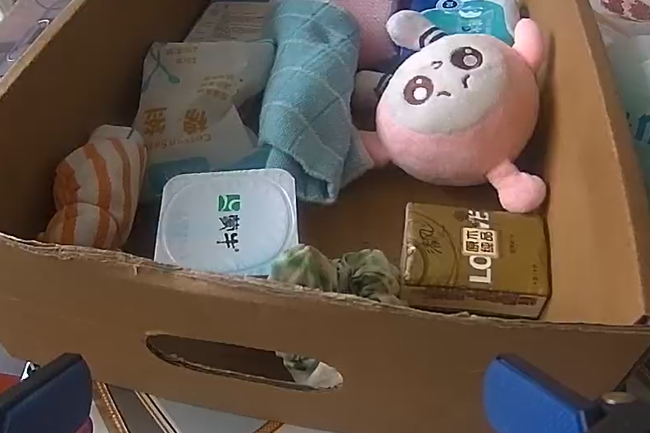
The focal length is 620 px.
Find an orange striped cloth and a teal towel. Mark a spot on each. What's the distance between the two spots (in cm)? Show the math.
Orange striped cloth: pixel (99, 187), depth ≈ 29.8 cm
Teal towel: pixel (312, 84), depth ≈ 34.8 cm
Difference in the image plane ≈ 12.5 cm
Depth difference = 34.8 - 29.8 = 5.0 cm
Straight-line distance = √(difference in the image plane² + depth difference²) = √(12.5² + 5.0²) = 13.5 cm
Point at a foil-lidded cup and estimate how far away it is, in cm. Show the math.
Pixel: (230, 224)
Edges: (160, 217), (298, 224)
Size in the image = √((298 - 160)² + (224 - 217)²) = 138 px
Real size ≈ 6.2 cm
Distance = focal length · real size / size in the image = 620 · 6.2 / 138 = 27.9 cm
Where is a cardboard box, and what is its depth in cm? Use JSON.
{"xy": [587, 117], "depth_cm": 26.0}
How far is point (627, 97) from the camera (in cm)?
30.2
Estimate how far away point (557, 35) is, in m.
0.329
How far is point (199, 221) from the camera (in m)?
0.273
